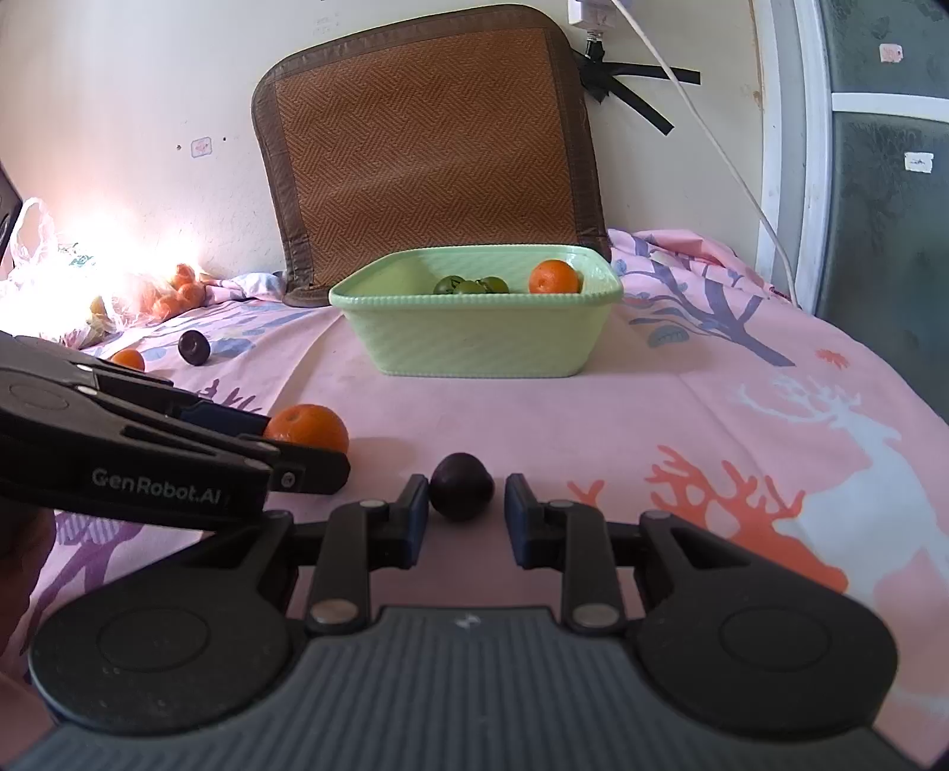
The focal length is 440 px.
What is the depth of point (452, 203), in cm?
47.2
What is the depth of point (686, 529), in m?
0.078
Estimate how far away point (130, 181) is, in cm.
45.9
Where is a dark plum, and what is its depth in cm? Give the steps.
Location: (461, 487)
Endpoints: (437, 465), (484, 511)
Size in the image = √((484 − 437)² + (511 − 465)²) = 66 px
Actual size ≈ 2.2 cm
Depth = focal length × actual size ÷ size in the image = 440 × 2.2 ÷ 66 = 14.7 cm
